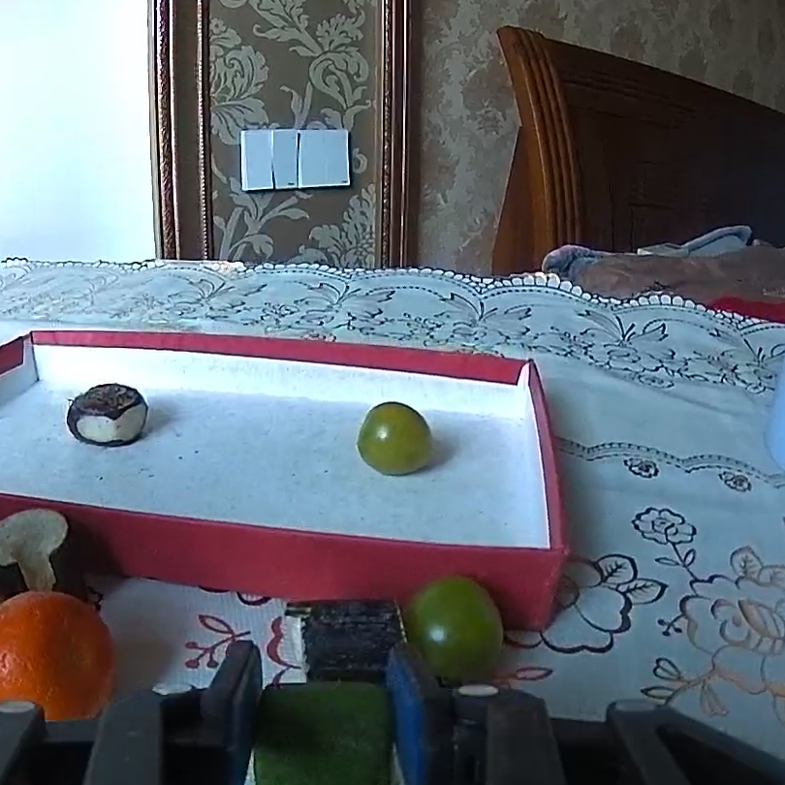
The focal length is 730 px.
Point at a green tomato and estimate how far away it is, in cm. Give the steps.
Pixel: (395, 438)
Edge pixels: (358, 439), (431, 439)
Size in pixels = 431 − 358 = 73 px
Physical size ≈ 3.3 cm
Distance from the camera = focal length × physical size ÷ size in pixels = 730 × 3.3 ÷ 73 = 33.0 cm
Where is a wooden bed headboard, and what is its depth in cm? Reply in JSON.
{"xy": [627, 158], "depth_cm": 120.4}
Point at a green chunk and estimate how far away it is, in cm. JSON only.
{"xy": [326, 736], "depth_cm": 12.0}
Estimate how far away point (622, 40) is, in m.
1.221
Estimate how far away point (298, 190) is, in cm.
101.2
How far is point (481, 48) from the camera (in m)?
1.091
